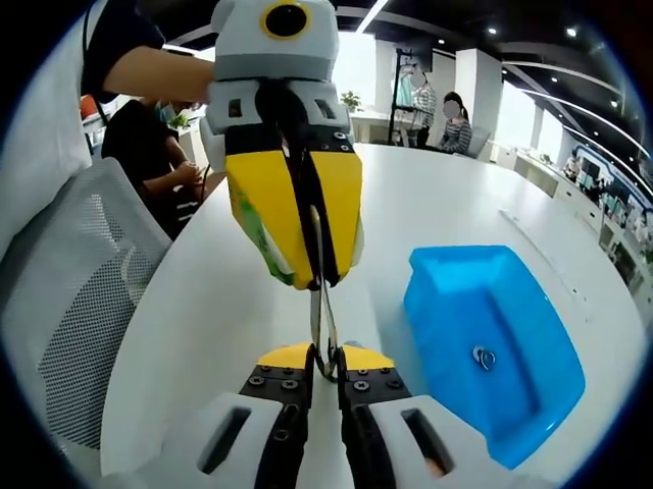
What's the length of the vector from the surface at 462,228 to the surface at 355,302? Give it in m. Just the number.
0.212
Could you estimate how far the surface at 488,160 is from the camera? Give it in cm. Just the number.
307.2
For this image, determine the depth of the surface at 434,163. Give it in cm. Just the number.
54.0
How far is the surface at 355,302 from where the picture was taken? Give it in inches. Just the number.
7.0
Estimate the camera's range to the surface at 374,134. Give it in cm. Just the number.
250.9
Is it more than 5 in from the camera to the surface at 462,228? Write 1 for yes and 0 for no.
1
